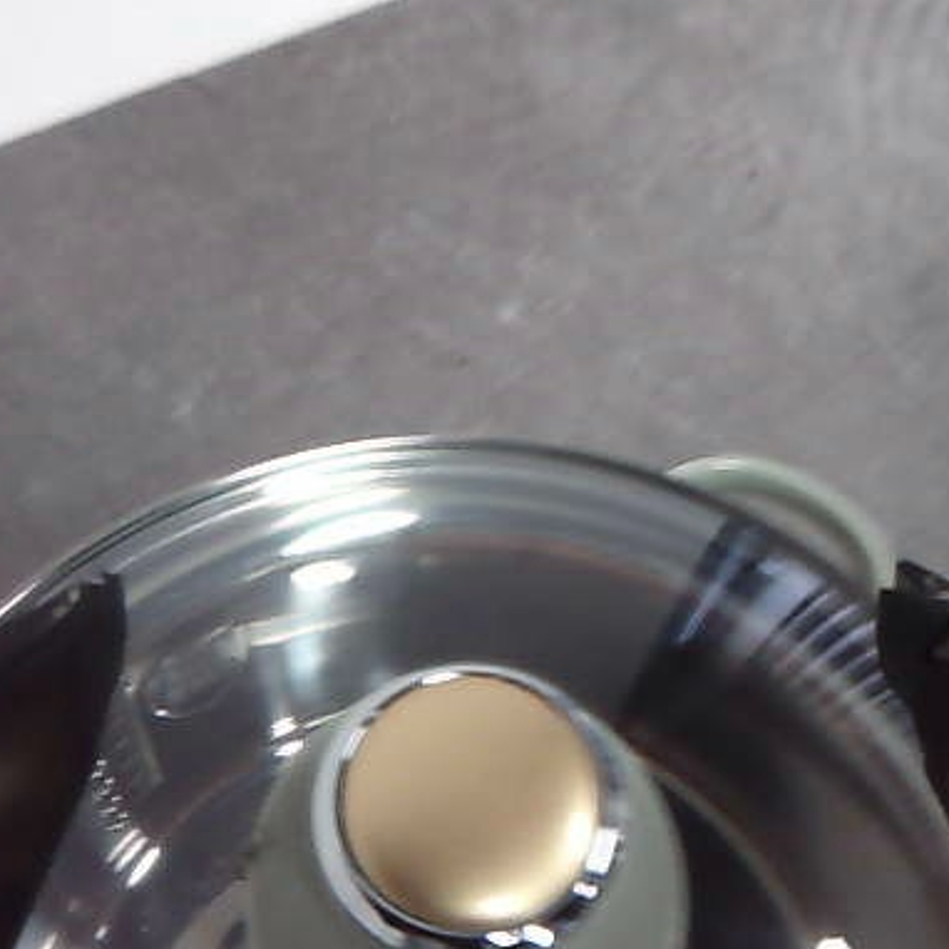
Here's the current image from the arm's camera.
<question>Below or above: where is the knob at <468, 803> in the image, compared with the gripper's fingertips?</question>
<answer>below</answer>
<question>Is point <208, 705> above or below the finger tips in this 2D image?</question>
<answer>below</answer>
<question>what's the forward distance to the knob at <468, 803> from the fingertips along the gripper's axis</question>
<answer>2.5 centimeters</answer>
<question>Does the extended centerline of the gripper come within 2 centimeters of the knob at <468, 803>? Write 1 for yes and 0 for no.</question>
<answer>0</answer>
